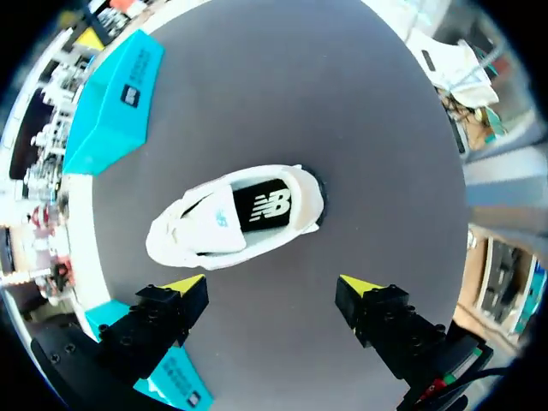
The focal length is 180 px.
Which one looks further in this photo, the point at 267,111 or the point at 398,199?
the point at 267,111

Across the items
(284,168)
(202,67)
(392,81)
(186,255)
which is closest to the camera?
(284,168)

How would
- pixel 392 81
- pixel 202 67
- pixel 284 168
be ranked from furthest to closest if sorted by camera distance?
pixel 202 67 > pixel 392 81 > pixel 284 168

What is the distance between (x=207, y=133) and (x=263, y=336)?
14.76 inches

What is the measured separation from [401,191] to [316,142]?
15.3cm

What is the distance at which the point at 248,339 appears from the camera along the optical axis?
0.275 m

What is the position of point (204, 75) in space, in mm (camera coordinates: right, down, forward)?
(-144, -283, 286)

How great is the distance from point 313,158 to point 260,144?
0.274 feet

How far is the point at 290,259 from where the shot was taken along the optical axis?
260mm

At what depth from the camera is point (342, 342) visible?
0.244 metres

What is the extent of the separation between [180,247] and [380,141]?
0.323 metres

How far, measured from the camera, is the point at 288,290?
26.2 centimetres

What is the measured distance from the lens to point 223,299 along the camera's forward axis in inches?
11.10

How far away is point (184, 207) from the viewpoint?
199 mm

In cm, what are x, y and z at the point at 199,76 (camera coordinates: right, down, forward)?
(-15.8, -28.6, 28.8)

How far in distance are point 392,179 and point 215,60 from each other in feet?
1.380

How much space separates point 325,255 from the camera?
0.251 meters

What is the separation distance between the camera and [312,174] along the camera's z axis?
0.828ft

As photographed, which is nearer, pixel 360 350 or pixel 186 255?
pixel 186 255

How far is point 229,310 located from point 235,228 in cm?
19.6

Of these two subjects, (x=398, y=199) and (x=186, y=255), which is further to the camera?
(x=398, y=199)

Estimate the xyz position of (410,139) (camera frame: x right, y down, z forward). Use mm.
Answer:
(231, -118, 220)

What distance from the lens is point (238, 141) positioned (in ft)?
0.892
